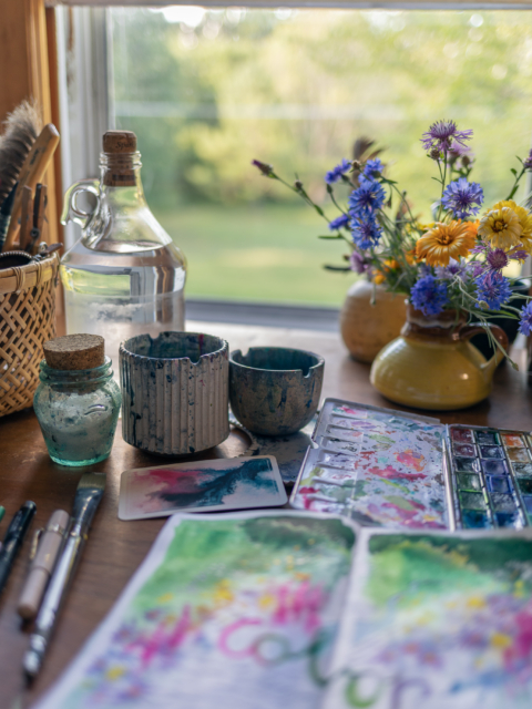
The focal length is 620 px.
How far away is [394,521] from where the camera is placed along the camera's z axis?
0.52m

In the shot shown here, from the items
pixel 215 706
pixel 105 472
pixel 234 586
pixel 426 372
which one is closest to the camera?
pixel 215 706

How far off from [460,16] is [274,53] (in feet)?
1.75

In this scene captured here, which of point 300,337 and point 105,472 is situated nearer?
point 105,472

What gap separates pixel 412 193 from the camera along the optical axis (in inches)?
56.6

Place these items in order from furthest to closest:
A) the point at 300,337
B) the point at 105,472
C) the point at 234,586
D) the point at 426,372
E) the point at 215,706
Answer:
the point at 300,337
the point at 426,372
the point at 105,472
the point at 234,586
the point at 215,706

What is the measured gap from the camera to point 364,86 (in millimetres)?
1601

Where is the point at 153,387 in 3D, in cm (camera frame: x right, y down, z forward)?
(-11, 3, 60)

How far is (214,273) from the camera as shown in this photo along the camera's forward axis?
157 inches

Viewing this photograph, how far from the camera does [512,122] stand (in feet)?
4.19

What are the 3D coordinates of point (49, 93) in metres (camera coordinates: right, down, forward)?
(-0.39, -0.47, 1.12)

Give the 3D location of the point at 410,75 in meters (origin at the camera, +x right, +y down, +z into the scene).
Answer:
(0.34, -0.65, 1.44)

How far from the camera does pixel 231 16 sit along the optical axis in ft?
4.38

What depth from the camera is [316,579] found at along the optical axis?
1.44ft

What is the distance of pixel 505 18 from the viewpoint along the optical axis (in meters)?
1.15

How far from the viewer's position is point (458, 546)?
466mm

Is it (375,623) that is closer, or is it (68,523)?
(375,623)

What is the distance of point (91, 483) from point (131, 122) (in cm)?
101

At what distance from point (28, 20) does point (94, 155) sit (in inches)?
10.6

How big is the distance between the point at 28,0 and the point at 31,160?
1.53 feet

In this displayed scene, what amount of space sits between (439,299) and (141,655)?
1.61ft

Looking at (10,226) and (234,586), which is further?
(10,226)

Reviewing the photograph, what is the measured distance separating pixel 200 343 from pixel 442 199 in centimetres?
31
